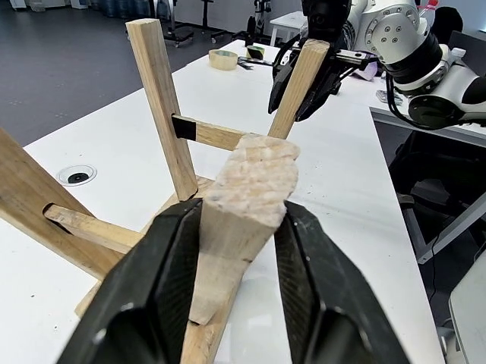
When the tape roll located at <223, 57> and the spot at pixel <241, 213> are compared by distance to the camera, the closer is the spot at pixel <241, 213>.
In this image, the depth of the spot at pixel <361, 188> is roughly 46.2 cm.
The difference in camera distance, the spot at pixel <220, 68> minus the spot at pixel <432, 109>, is 62.9 cm.
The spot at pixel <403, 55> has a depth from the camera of 28.7 cm.
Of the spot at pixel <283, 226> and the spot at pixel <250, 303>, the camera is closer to the spot at pixel <283, 226>.
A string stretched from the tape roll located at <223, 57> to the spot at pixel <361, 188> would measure 76.4 cm.
